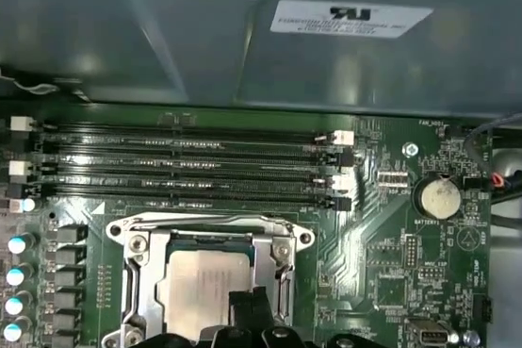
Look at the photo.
the coin battery near (x=438, y=196) est. width: 0.022 m.
